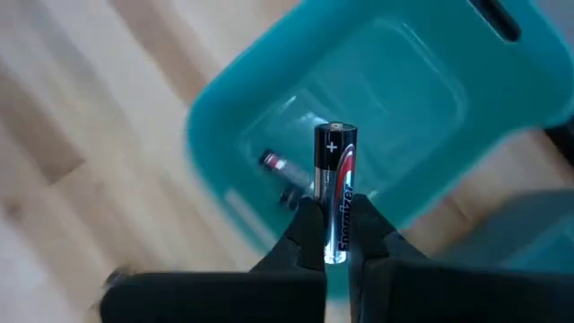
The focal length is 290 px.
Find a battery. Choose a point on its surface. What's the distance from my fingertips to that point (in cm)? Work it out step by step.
Where the fingertips would meet: at (319, 214), depth: about 10.9 cm
Battery: at (335, 134), depth: about 9.3 cm
Ahead = object depth - fingertip depth = 9.3 - 10.9 = -1.6 cm
Right of the fingertips: about 0.4 cm
Down from the fingertips: about -2.8 cm
Distance = sqrt(ahead^2 + right^2 + down^2) = sqrt((-1.6)^2 + 0.4^2 + (-2.8)^2) = 3.2 cm
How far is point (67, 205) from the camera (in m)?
0.24
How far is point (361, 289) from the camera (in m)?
0.06
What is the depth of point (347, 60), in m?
0.24
